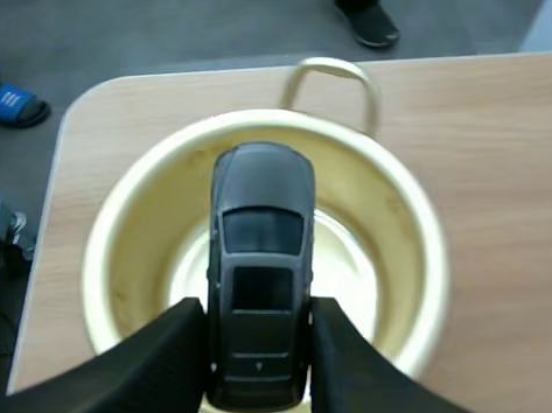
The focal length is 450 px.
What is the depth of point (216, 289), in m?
0.104
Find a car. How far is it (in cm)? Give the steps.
Position in the image: (260, 258)
Edge pixels: (255, 411), (264, 142)
Apparent size = √((264 - 255)² + (411 - 142)²) = 269 px
Actual size ≈ 6.6 cm
Depth = focal length · actual size / apparent size = 450 · 6.6 / 269 = 11.0 cm
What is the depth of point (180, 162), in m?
0.236
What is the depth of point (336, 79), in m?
0.352
